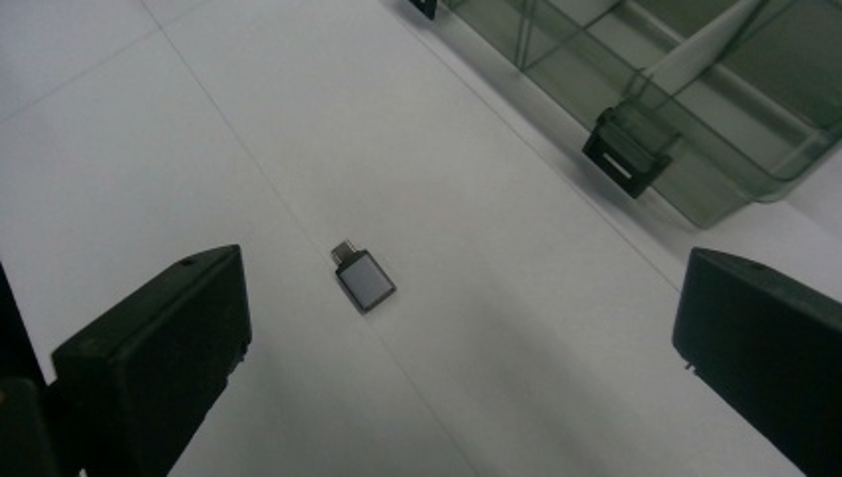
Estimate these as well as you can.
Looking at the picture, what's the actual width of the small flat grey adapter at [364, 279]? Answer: 1.4cm wide.
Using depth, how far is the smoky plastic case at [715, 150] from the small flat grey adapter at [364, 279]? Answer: 11.6cm
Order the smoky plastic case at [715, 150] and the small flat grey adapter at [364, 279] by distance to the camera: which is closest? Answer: Closer: the smoky plastic case
